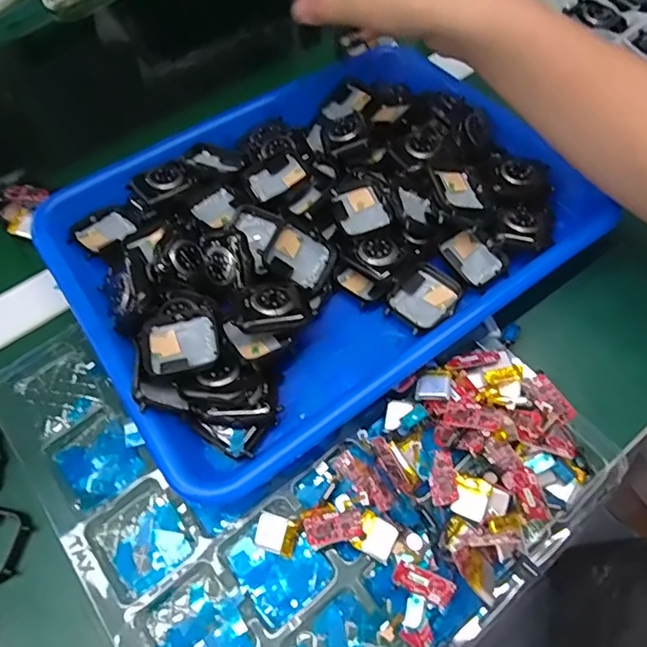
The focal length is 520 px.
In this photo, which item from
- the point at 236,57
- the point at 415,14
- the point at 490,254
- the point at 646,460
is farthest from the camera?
the point at 236,57

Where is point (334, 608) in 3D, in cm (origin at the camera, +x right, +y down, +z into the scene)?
(0.5, 14.3, 25.8)

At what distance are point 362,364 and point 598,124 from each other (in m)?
0.185

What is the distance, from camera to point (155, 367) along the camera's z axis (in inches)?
11.02

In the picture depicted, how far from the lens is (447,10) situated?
0.941 feet

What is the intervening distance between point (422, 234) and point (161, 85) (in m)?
0.654

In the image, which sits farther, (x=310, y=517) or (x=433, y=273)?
(x=433, y=273)

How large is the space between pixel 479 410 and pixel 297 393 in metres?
0.101

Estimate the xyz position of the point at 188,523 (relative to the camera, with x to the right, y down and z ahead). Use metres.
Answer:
(-0.073, 0.108, 0.279)

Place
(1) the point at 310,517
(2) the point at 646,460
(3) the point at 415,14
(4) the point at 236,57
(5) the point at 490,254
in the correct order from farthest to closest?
(4) the point at 236,57, (2) the point at 646,460, (5) the point at 490,254, (3) the point at 415,14, (1) the point at 310,517

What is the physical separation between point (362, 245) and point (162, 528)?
19.9cm

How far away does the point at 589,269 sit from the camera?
0.350 meters

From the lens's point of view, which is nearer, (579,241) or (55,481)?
(55,481)

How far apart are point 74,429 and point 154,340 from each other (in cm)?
7.8

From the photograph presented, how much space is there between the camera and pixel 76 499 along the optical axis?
287 mm

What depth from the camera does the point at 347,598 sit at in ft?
0.851

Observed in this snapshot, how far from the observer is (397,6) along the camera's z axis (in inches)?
11.85

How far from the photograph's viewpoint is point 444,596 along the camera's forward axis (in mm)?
252

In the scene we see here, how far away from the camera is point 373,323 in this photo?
31.8cm

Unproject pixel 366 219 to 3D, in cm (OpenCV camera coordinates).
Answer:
(2.8, -6.7, 33.4)

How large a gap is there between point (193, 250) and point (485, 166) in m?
0.204

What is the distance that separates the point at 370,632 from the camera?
0.254 meters

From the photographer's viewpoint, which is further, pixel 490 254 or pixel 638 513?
pixel 638 513
